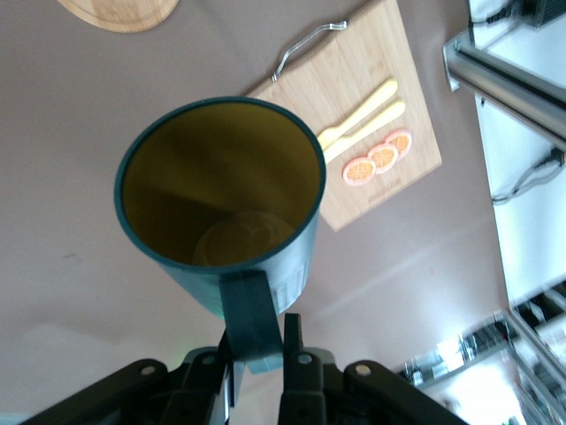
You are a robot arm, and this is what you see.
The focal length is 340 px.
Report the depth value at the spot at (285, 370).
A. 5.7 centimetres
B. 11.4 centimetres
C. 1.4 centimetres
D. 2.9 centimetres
B. 11.4 centimetres
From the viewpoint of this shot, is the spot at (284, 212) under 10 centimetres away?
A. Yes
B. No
B. No
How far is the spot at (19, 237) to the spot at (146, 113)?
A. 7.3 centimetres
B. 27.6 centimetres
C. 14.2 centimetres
B. 27.6 centimetres
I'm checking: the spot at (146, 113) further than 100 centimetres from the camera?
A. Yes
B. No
B. No
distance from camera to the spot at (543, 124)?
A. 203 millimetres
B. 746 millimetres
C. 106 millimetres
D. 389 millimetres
D. 389 millimetres
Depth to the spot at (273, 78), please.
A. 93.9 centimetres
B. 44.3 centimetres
B. 44.3 centimetres
